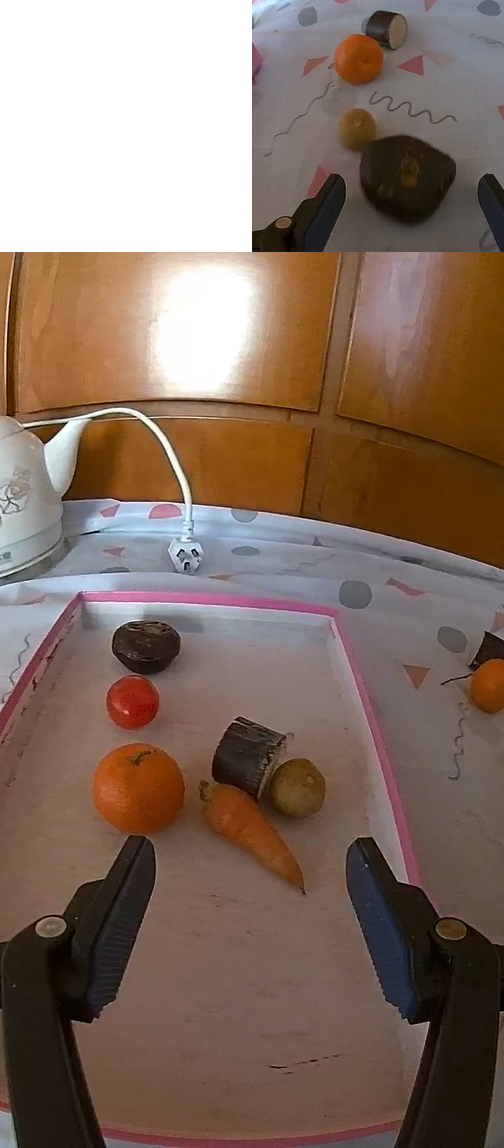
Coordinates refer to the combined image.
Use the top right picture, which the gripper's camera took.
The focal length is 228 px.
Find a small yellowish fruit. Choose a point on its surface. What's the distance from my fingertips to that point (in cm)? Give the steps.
Where the fingertips would meet: pixel (413, 177), depth ≈ 12.9 cm
Small yellowish fruit: pixel (357, 129), depth ≈ 13.4 cm
Forward = object depth − fingertip depth = 13.4 − 12.9 = 0.5 cm
Right of the fingertips ≈ -3.3 cm
Down from the fingertips ≈ -2.8 cm
Straight-line distance = √(forward² + right² + down²) = √(0.5² + (-3.3)² + (-2.8)²) = 4.4 cm
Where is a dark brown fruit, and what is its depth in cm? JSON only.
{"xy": [407, 182], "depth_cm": 10.7}
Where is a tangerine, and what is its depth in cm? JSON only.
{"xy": [359, 58], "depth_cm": 16.7}
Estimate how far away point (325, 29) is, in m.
0.252
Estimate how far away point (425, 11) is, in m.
0.250
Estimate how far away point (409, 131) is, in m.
0.154
